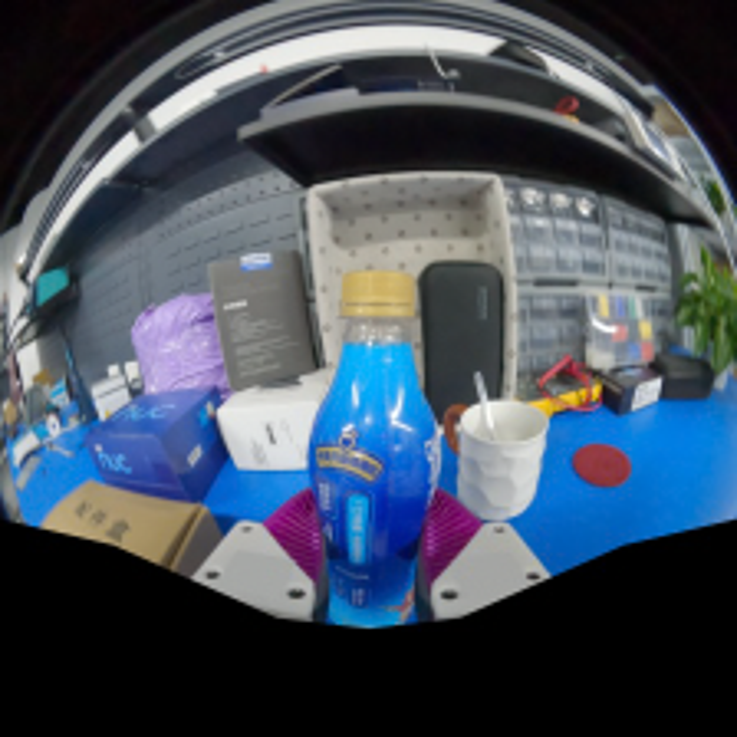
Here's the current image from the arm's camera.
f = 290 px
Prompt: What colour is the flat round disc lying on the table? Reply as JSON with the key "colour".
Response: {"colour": "dark red"}

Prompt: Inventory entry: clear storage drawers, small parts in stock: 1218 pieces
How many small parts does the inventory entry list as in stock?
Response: The entry lists 1218 pieces in stock.

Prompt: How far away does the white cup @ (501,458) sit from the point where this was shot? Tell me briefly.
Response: 20.2 centimetres, roughly.

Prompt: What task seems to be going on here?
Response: Gripping a bottle

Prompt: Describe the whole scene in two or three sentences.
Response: A gripper is around a bottle of blue appearance with a gold cap, above a blue work surface. Around it are several boxes, a purple bag, a white cup with a utensil in it and a round flat disc. Behind are a light spotted bin holding a black case, clear storage drawers, a dark pegboard and a leafy green plant.

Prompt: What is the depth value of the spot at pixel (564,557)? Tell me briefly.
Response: That's 15.5 centimetres.

